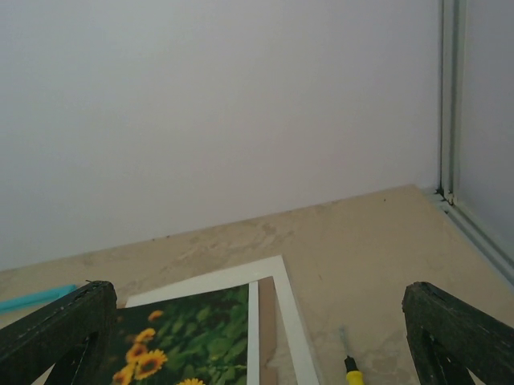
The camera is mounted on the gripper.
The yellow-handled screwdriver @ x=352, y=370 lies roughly 13 in from the fingertips.
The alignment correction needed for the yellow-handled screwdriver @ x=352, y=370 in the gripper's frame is 4 in to the right and 11 in down.
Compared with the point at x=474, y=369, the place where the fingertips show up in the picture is higher.
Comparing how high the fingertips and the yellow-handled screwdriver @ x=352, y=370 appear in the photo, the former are higher.
